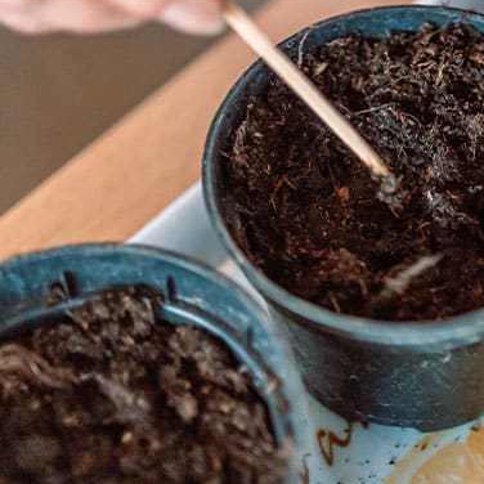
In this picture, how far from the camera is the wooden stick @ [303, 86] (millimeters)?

330 mm.

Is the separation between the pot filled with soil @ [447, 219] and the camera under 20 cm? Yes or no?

no

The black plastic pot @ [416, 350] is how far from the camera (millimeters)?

The black plastic pot @ [416, 350] sits about 337 mm away.

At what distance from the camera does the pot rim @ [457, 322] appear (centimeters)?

32.2 cm.

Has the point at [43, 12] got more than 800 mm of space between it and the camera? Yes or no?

no

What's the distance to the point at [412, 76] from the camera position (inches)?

14.5 in, roughly.

